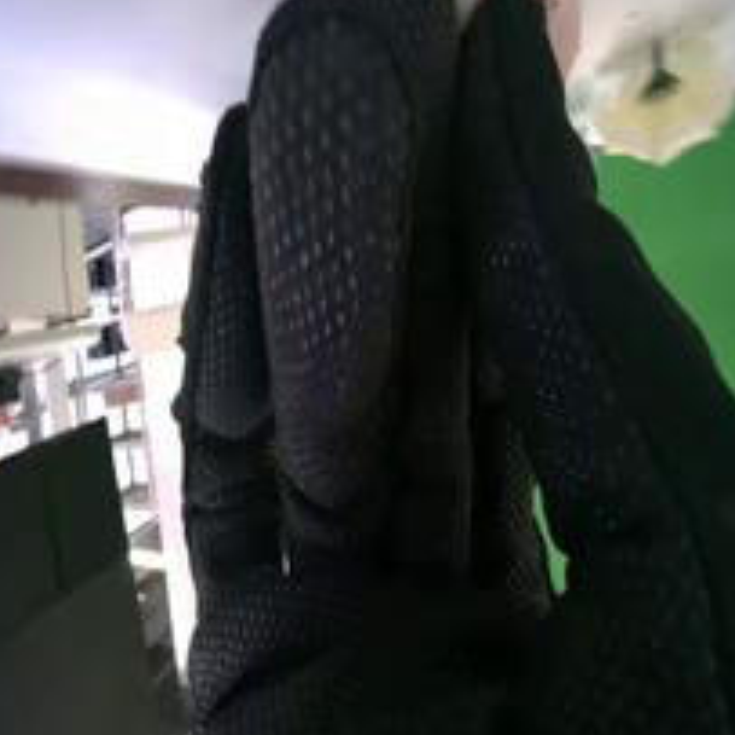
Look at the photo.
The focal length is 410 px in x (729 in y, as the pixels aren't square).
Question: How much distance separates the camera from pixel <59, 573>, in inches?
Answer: 26.8 inches

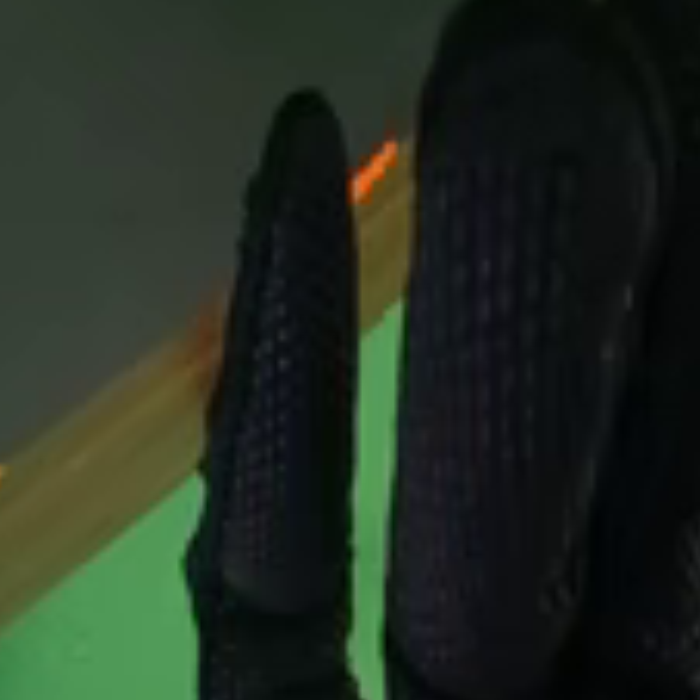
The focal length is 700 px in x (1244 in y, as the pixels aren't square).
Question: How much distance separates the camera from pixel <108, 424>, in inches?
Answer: 11.8 inches

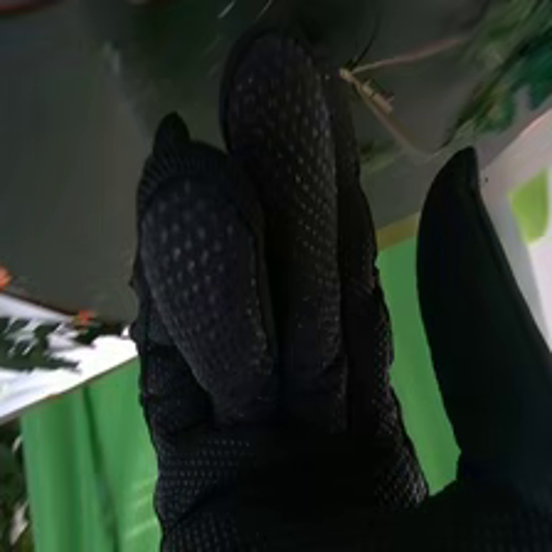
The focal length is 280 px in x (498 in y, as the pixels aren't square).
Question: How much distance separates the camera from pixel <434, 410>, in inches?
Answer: 48.4 inches

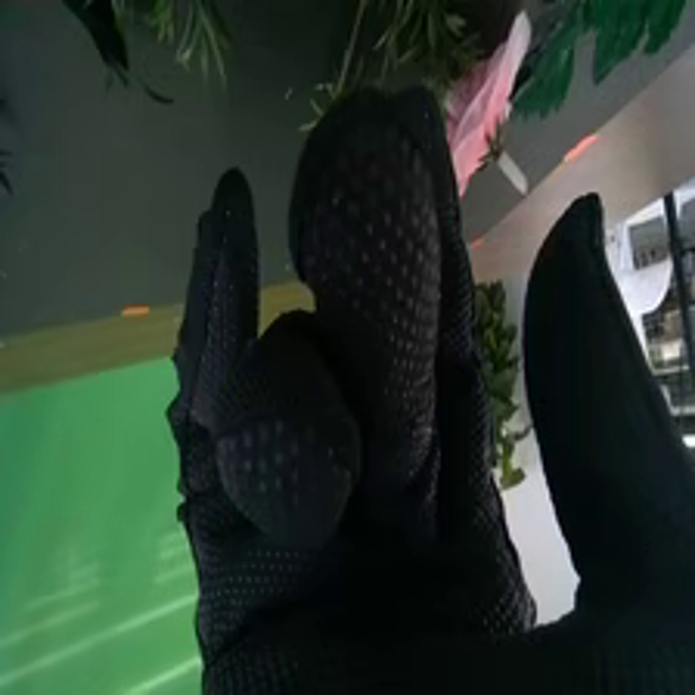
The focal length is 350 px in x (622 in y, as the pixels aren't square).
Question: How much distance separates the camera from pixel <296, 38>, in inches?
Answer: 4.8 inches

